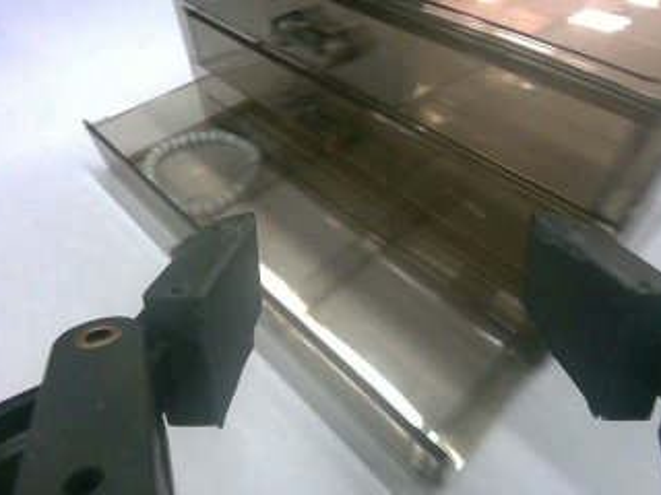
### How far is the drawer located at 337,310 from where the picture was taken (mm)?
roughly 186 mm

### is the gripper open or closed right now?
it's open

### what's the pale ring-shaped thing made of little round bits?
a beaded bracelet

### What distance separates pixel 610,343 from the camera (mm)?
roughly 69 mm

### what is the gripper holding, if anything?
nothing

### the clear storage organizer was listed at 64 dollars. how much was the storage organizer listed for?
it was listed at 64 dollars.

